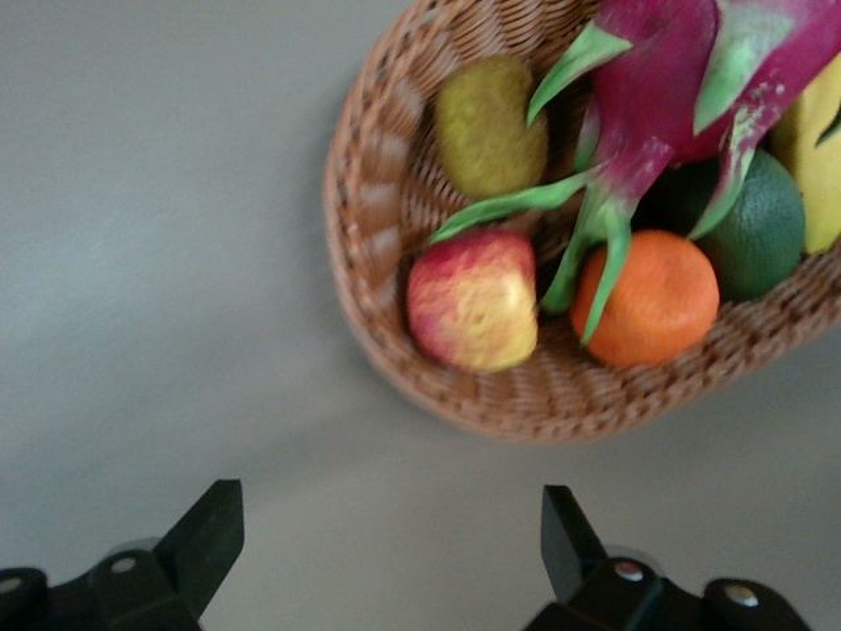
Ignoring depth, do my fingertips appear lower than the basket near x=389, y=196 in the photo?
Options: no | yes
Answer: yes
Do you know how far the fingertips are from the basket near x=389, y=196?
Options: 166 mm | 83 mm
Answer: 166 mm
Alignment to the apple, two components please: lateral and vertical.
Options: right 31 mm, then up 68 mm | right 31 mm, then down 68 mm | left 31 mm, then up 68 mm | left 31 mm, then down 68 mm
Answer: right 31 mm, then up 68 mm
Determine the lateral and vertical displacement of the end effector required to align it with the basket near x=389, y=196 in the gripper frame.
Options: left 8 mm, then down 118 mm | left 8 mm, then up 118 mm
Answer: left 8 mm, then up 118 mm
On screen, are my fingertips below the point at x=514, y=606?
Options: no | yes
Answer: no
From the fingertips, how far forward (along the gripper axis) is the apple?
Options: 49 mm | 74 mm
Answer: 74 mm
